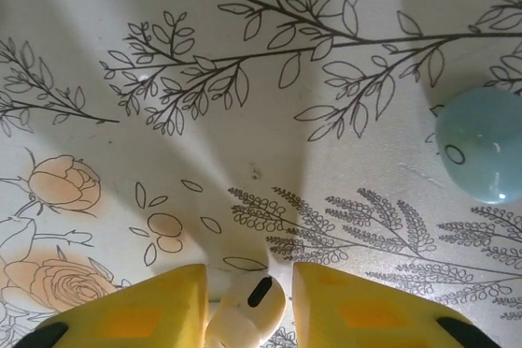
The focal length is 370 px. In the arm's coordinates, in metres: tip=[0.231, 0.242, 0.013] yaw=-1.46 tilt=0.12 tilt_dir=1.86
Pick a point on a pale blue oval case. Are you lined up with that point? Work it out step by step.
Pale blue oval case: pixel (489, 144)
Going straight down, the gripper lands at: (251, 281)
Offset right in the picture: about 0.042 m
Offset up in the picture: about 0.045 m
Picture right, in the arm's axes = (cos(yaw), sin(yaw)) = (cos(-1.46), sin(-1.46)) = (0.111, -0.994)
Picture up, in the arm's axes = (-sin(yaw), cos(yaw)) = (0.994, 0.111)
Move = offset right * picture right + offset up * picture up = 0.042 * (0.111, -0.994) + 0.045 * (0.994, 0.111) = (0.049, -0.037) m
Goal = tip + move = (0.231, 0.242) + (0.049, -0.037) = (0.280, 0.205) m
Length of the move = sqrt(0.049^2 + (-0.037)^2) = 0.061 m
Lined up (within 0.02 m)? 0.061 >= 0.02, so no
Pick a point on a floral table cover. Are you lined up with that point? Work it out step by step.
Floral table cover: pixel (225, 30)
Going straight down, the gripper lands at: (251, 281)
Offset right in the picture: about -0.004 m
Offset up in the picture: about 0.062 m
Picture right, in the arm's axes = (cos(yaw), sin(yaw)) = (cos(-1.46), sin(-1.46)) = (0.111, -0.994)
Picture up, in the arm's axes = (-sin(yaw), cos(yaw)) = (0.994, 0.111)
Move = offset right * picture right + offset up * picture up = -0.004 * (0.111, -0.994) + 0.062 * (0.994, 0.111) = (0.061, 0.011) m
Goal = tip + move = (0.231, 0.242) + (0.061, 0.011) = (0.292, 0.253) m
Length of the move = sqrt(0.061^2 + 0.011^2) = 0.062 m
Lined up (within 0.02 m)? 0.062 >= 0.02, so no
